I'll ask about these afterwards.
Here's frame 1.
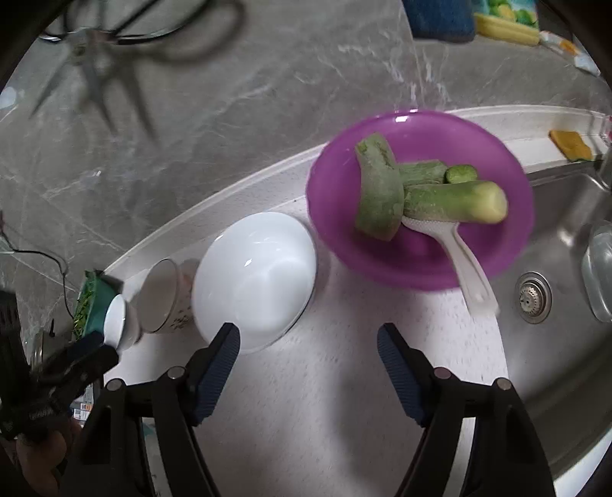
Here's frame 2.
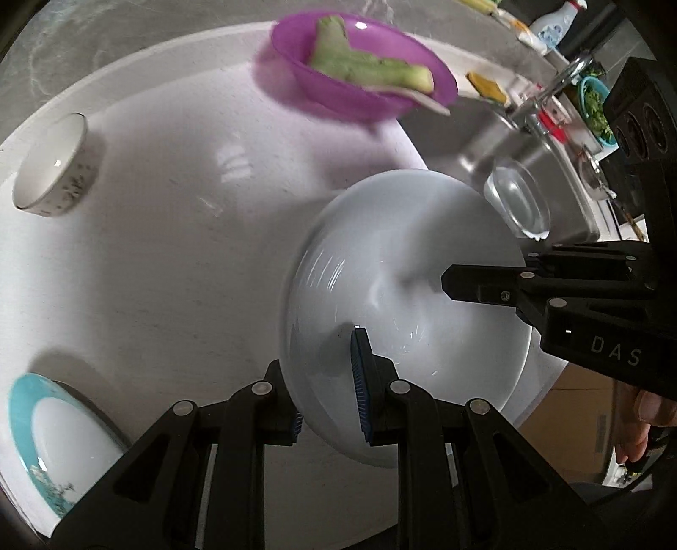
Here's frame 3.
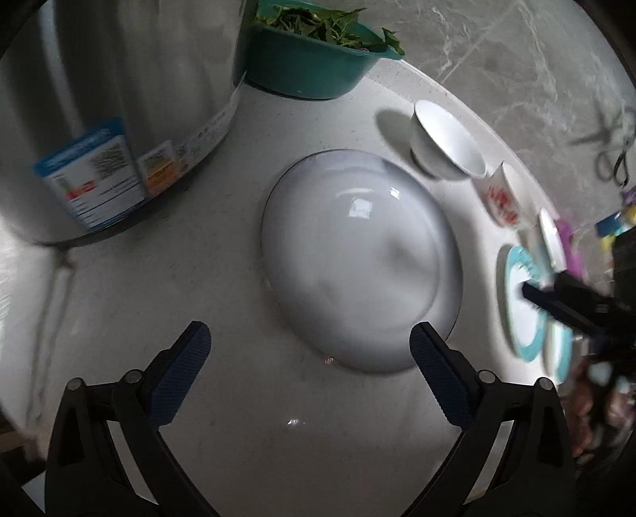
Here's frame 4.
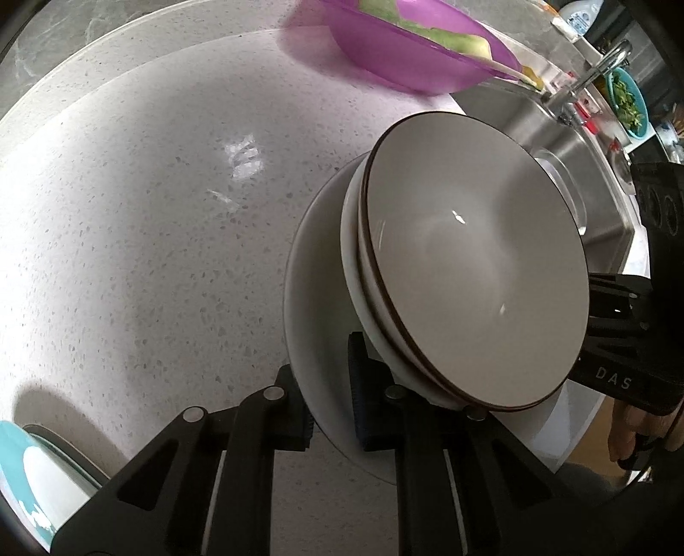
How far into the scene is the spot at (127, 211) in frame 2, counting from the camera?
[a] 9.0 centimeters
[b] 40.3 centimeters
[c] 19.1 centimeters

[c]

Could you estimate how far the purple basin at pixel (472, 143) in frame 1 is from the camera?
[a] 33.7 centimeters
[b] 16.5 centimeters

[b]

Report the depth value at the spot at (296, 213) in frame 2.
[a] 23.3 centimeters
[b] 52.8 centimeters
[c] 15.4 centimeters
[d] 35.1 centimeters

[a]

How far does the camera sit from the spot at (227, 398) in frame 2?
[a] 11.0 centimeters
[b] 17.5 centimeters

[b]

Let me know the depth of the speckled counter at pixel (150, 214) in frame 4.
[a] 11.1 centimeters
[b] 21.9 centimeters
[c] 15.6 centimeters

[a]

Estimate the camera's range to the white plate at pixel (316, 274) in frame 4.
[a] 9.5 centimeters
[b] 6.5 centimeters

[a]

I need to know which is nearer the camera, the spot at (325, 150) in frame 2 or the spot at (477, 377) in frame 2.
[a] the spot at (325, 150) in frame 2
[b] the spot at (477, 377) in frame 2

[b]

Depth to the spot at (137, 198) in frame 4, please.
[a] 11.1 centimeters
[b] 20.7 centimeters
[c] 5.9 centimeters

[a]

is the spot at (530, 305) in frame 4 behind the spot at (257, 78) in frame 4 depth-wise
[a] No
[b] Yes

[a]

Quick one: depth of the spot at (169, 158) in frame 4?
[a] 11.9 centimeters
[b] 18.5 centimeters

[a]

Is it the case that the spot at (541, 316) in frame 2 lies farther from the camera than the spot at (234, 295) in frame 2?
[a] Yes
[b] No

[b]

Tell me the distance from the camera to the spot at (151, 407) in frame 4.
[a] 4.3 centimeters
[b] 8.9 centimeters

[b]

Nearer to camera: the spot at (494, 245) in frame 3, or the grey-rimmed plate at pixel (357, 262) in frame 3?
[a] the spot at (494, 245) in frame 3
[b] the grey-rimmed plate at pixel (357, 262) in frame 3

[b]

